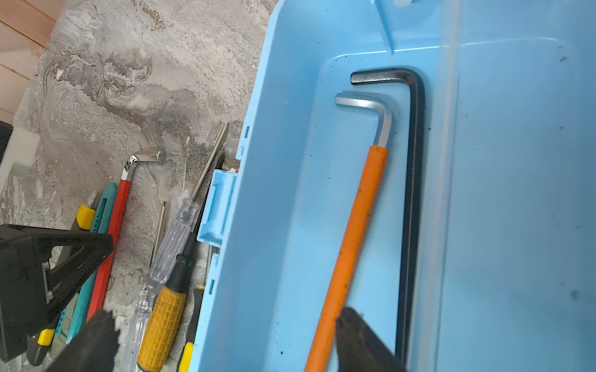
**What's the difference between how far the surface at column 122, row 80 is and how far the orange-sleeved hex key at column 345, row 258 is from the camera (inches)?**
That's about 6.0 inches.

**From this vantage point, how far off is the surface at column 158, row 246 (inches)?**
It's about 11.2 inches away.

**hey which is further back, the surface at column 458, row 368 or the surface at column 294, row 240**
The surface at column 294, row 240 sits farther back.

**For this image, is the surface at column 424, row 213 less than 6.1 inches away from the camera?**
Nope.

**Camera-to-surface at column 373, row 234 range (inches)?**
About 8.7 inches.

